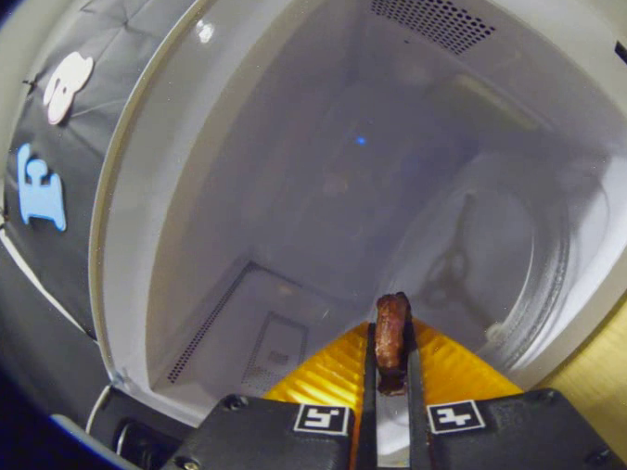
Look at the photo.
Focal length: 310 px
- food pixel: 390,334
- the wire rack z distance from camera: Not visible
